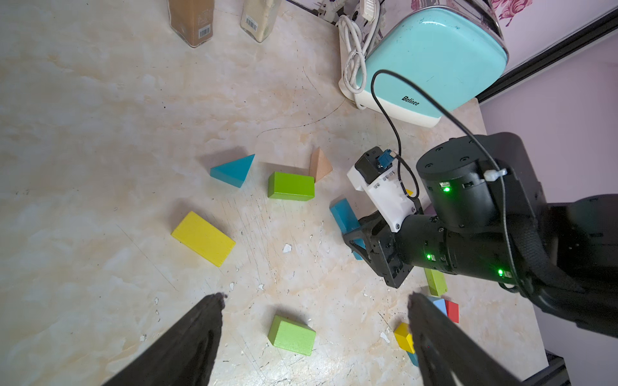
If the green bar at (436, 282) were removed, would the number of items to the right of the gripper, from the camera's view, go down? Yes
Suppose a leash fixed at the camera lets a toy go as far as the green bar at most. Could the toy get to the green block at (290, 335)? Yes
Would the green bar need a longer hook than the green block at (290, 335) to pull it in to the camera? Yes
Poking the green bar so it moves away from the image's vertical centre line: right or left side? Left
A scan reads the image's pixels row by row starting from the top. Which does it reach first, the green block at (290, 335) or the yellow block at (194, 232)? The yellow block
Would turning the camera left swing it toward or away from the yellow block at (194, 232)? Toward
